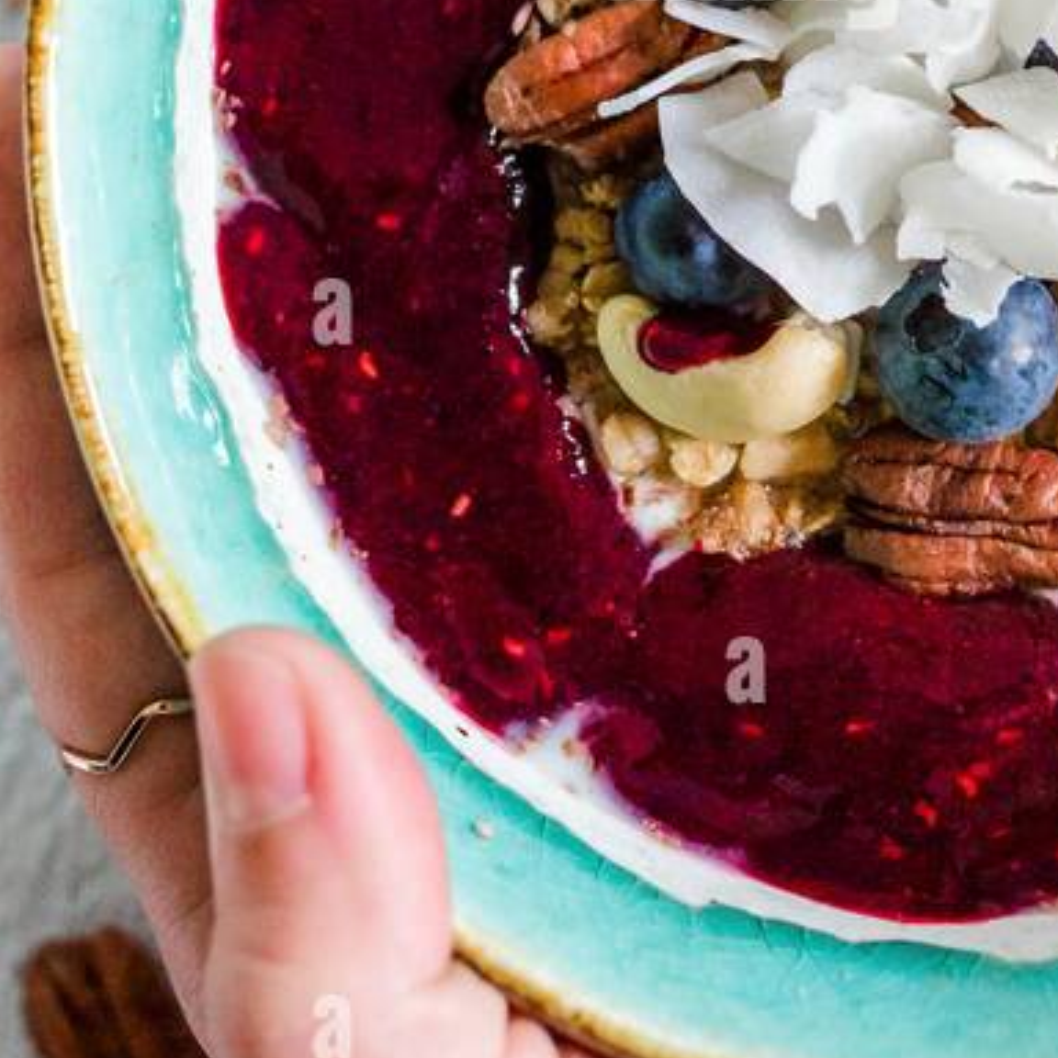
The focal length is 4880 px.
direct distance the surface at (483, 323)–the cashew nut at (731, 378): 1.0 inches
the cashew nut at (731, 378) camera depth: 18.0 inches
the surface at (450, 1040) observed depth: 16.9 inches
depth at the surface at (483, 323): 18.4 inches
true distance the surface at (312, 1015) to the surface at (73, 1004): 4.0 inches
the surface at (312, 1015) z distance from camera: 16.3 inches
